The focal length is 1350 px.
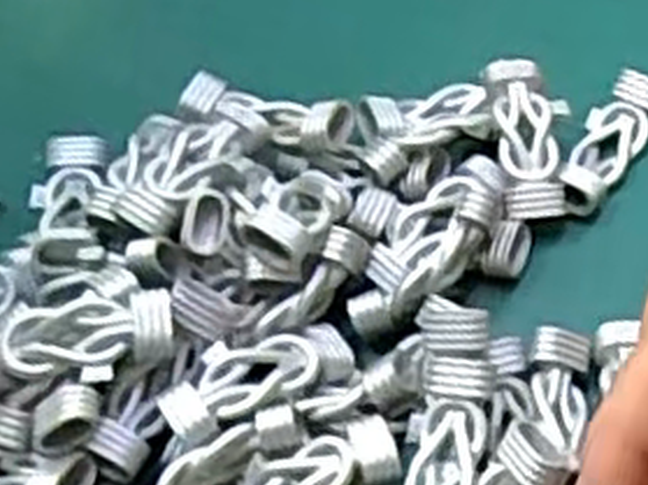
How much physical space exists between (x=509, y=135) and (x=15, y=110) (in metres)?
0.149

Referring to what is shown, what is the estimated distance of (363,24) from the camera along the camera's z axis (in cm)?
40.3

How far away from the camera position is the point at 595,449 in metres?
0.268

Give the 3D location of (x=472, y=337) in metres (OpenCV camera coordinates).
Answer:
(0.034, 0.021, 0.304)

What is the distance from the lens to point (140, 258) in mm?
319

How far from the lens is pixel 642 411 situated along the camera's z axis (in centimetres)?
26.1

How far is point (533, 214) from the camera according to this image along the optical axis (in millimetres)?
334

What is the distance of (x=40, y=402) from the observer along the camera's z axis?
0.302 metres

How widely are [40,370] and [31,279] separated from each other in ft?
0.122

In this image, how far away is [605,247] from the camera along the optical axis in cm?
33.7

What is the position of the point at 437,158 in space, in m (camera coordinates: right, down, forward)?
(0.029, -0.021, 0.347)

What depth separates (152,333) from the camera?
0.993 ft

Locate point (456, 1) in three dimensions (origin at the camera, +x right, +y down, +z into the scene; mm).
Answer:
(39, -71, 391)

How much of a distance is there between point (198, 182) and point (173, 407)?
0.196 feet

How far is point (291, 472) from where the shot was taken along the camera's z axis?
295 mm
